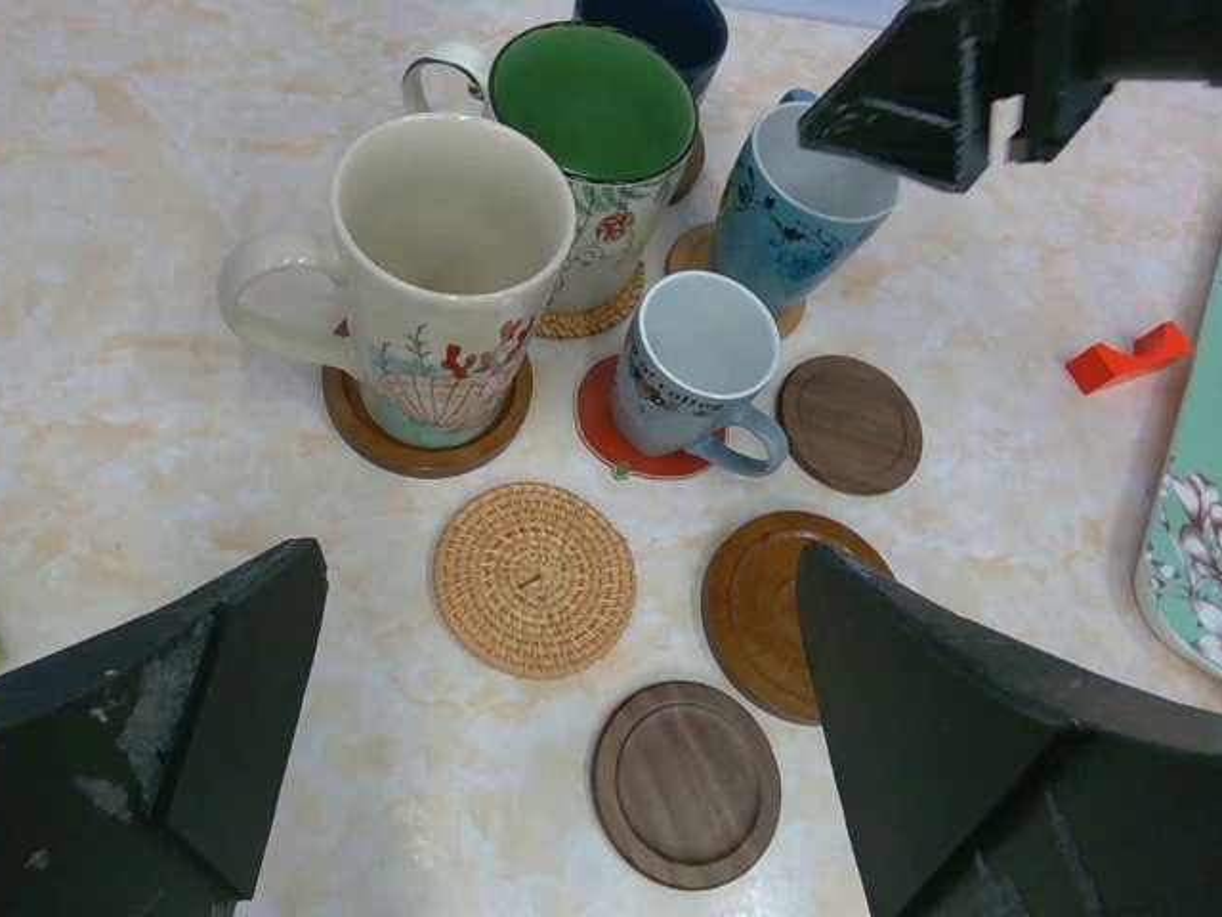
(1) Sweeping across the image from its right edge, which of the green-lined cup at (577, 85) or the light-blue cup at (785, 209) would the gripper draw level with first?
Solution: the light-blue cup
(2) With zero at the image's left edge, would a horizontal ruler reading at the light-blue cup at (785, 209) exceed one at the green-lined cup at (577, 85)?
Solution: yes
